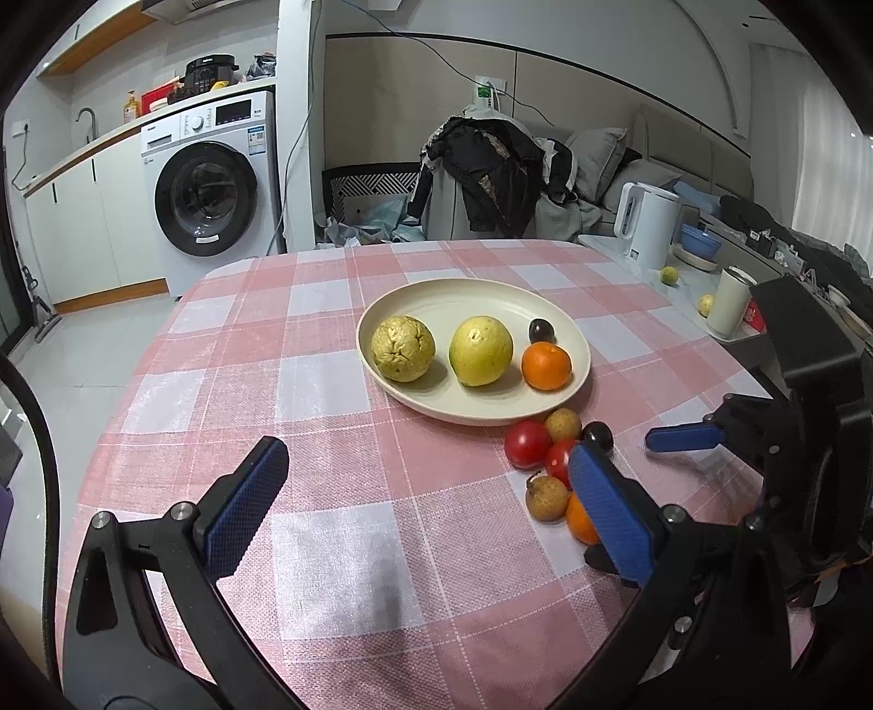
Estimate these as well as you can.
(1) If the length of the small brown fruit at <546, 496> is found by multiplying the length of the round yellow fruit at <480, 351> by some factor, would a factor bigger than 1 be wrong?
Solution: Yes.
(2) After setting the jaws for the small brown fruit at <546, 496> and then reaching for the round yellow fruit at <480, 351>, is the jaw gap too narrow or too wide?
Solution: Too narrow.
